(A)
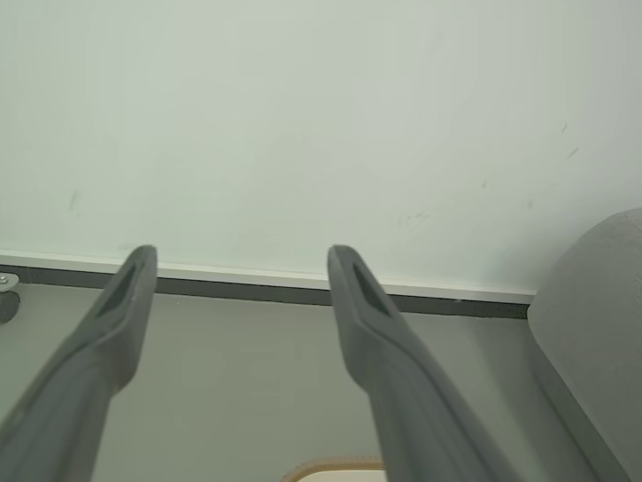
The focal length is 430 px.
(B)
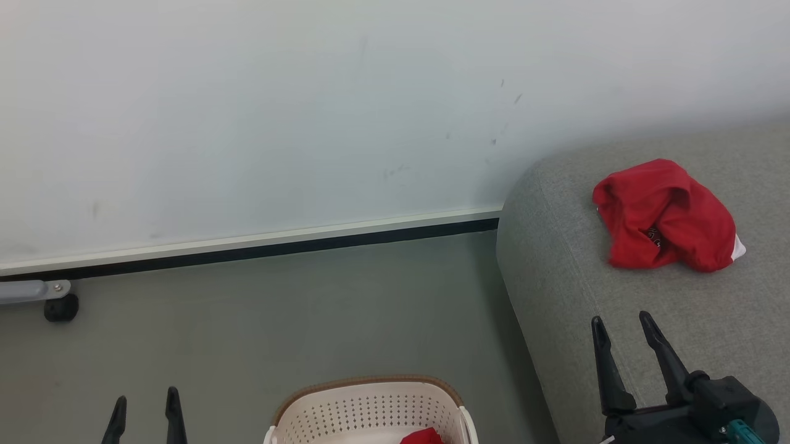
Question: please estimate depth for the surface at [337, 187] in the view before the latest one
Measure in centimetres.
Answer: Approximately 70.8 cm.

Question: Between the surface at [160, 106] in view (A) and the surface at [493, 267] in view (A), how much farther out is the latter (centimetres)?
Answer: Roughly 24.7 cm.

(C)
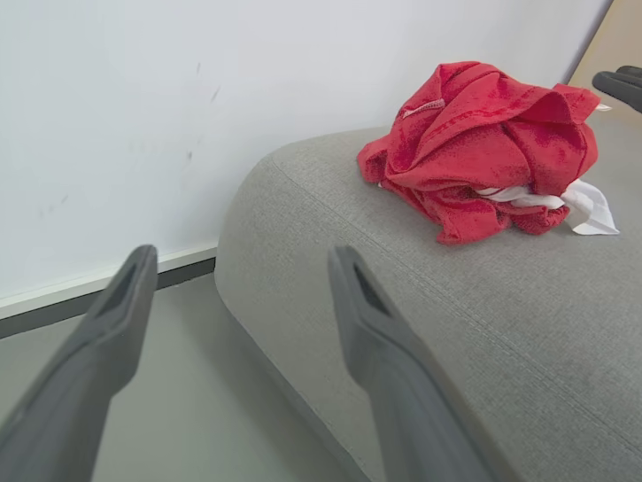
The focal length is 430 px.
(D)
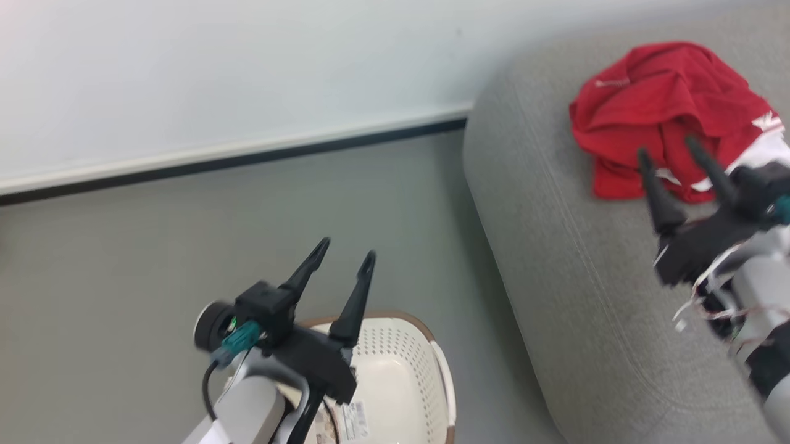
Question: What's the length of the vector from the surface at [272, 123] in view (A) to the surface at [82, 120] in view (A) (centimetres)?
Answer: It's about 28.3 cm.

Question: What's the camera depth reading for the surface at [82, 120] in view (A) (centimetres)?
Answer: The surface at [82, 120] in view (A) sits about 58.3 cm away.

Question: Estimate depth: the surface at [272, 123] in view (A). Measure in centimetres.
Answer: I'd estimate 63.6 cm.

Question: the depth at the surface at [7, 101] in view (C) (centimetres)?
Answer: Close to 39.7 cm.

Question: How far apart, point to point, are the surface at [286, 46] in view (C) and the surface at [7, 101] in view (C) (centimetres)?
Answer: About 38.7 cm apart.

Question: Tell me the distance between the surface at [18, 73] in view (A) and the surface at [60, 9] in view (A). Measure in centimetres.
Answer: Close to 11.3 cm.

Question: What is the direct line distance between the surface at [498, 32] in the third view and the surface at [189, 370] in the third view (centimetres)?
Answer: About 96.4 cm, straight-line.

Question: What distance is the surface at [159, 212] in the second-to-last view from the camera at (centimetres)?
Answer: Looks like 62.7 cm.

